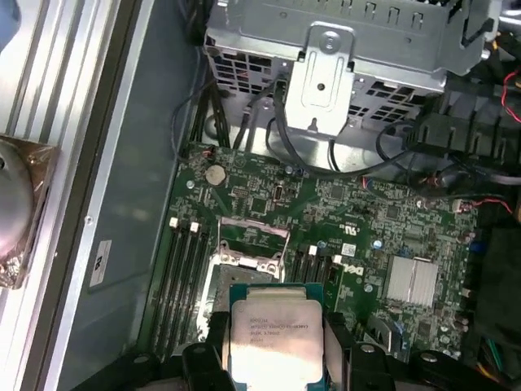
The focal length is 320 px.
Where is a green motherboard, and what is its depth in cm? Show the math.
Pixel: (335, 235)
Endpoints: (159, 245), (459, 308)
Apparent span = sqrt((459 - 159)**2 + (308 - 245)**2) = 307 px
Actual span ~ 30.3 cm
Depth = focal length * actual span / apparent span = 320 * 30.3 / 307 = 31.6 cm
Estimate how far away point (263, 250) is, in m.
0.32
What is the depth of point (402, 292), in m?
0.31
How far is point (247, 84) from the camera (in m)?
0.32
